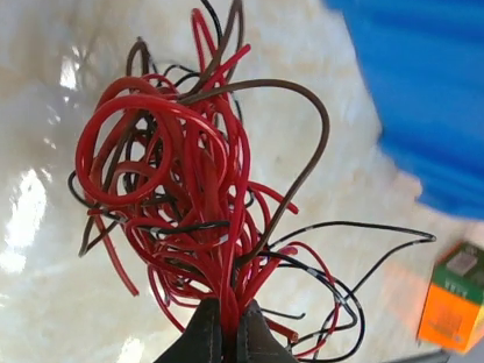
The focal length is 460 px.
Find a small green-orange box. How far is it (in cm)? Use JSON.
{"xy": [470, 282], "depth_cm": 53.3}
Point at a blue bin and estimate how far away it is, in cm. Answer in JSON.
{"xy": [452, 45], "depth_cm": 20.7}
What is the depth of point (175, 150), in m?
0.131
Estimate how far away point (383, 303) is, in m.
0.510
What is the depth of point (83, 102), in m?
0.187
